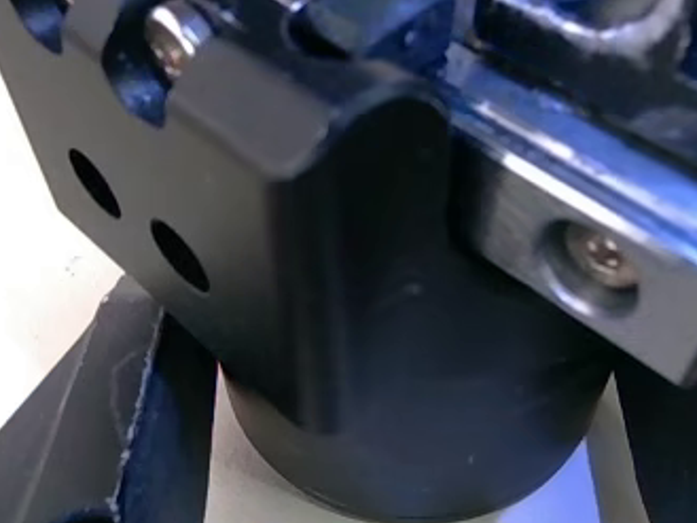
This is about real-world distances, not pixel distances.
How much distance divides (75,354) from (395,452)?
0.093 feet

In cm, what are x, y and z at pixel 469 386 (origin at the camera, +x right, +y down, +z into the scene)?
(1.0, 1.0, 6.8)

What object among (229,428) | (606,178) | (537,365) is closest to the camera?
(606,178)

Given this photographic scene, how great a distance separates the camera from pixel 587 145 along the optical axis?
0.049 meters

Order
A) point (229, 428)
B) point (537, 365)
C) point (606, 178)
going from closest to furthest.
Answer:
point (606, 178), point (537, 365), point (229, 428)

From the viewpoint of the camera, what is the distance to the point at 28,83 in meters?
0.062

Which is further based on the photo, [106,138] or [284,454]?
[284,454]

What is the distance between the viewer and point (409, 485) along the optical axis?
0.079 m

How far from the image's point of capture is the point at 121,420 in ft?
0.211

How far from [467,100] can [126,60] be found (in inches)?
0.88

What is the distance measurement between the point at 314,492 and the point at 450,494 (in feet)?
0.048

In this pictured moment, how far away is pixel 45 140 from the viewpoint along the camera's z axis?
0.209 feet

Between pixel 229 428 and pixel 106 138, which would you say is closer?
pixel 106 138

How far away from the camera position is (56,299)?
0.356 feet

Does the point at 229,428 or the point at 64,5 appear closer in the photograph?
the point at 64,5

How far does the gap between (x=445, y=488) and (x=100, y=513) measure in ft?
0.114

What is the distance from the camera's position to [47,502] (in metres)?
0.059

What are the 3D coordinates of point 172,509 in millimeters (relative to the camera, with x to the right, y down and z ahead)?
(-14, 20, 70)

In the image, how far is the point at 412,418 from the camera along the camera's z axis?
69 millimetres

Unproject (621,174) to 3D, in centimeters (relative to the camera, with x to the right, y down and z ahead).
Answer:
(1.6, -0.5, 4.8)

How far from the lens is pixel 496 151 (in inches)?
1.98
